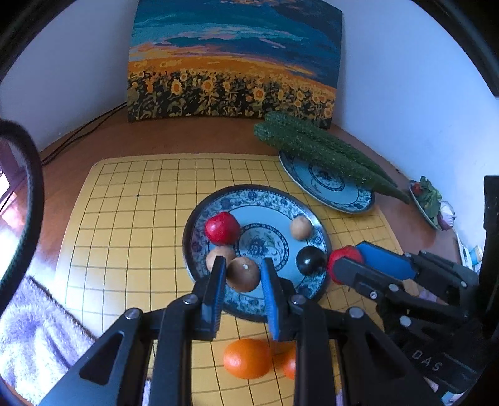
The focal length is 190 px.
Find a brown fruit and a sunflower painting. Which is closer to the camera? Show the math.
Brown fruit: pixel (243, 271), depth ~ 11.6 cm
Sunflower painting: pixel (233, 58), depth ~ 29.2 cm
Depths: 11.6 < 29.2
Closer to the camera: brown fruit
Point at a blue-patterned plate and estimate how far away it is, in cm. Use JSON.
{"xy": [338, 193], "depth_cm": 26.1}
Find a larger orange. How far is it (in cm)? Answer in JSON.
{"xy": [246, 357], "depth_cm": 10.0}
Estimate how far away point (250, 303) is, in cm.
14.6
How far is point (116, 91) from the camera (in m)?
0.297
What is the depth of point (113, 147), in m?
0.254
